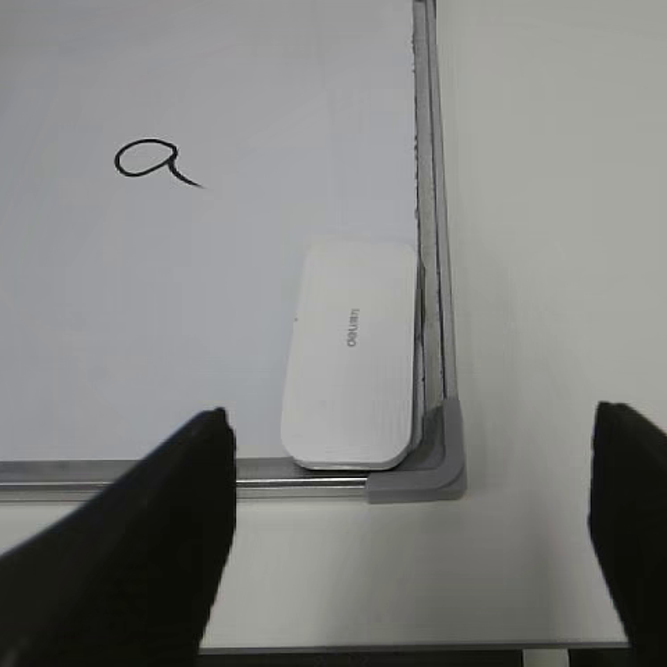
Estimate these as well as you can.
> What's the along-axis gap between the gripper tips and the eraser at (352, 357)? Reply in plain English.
Around 19.7 cm to go.
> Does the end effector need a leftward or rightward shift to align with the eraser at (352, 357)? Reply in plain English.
Left, I think.
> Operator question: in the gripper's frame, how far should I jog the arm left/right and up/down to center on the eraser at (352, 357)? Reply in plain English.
It's 2.5 cm to the left and 8.8 cm down in the gripper's frame.
